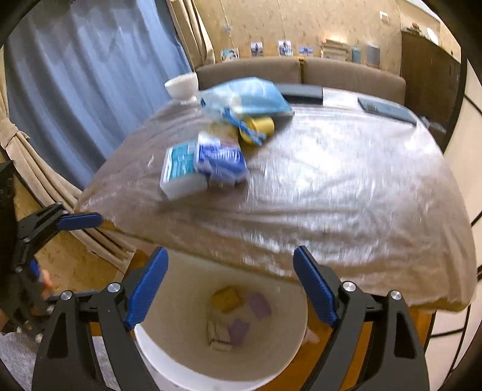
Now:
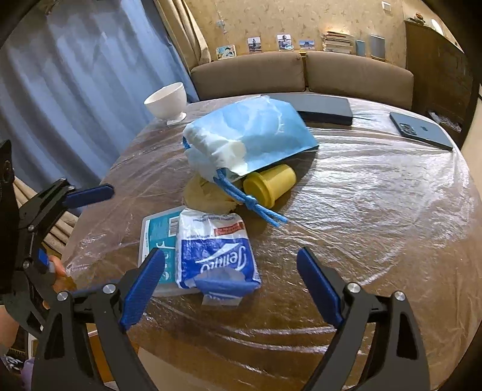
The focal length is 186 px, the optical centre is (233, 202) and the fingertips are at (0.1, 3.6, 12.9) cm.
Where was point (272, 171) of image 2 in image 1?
[258, 119]
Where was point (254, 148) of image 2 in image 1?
[247, 102]
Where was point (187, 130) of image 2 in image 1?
[205, 94]
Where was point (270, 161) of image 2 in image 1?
[257, 111]
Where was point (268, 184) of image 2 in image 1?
[255, 123]
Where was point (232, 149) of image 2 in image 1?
[233, 99]
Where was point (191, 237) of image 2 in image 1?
[206, 144]
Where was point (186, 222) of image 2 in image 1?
[202, 138]
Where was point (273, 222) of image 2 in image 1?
[259, 143]
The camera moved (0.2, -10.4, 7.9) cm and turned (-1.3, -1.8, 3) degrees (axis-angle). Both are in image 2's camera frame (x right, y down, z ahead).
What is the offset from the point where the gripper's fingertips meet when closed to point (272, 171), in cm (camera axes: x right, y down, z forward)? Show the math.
Match in image 1: (258, 119)
Lens distortion: too large to triangulate
Depth ~ 17.7 cm
Right of the camera = (x - centre x) * depth / focal length = (272 - 233) * 17.7 / 186 = 3.7 cm
Down from the camera = (y - centre y) * depth / focal length = (171 - 202) * 17.7 / 186 = -2.9 cm
Offset = (right, down, depth) - fingertips = (3.7, -2.9, 17.7) - (0.1, 3.6, 12.9) = (3.6, -6.5, 4.8) cm
Would the fingertips close on that exact spot? no
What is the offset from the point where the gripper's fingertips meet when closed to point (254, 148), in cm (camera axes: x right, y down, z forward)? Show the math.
Match in image 1: (247, 102)
Lens distortion: too large to triangulate
Depth ~ 15.5 cm
Right of the camera ~ 1.8 cm
Down from the camera ~ -4.7 cm
Offset = (right, down, depth) - fingertips = (1.8, -4.7, 15.5) - (0.1, 3.6, 12.9) = (1.7, -8.3, 2.6) cm
Would the fingertips close on that exact spot? no
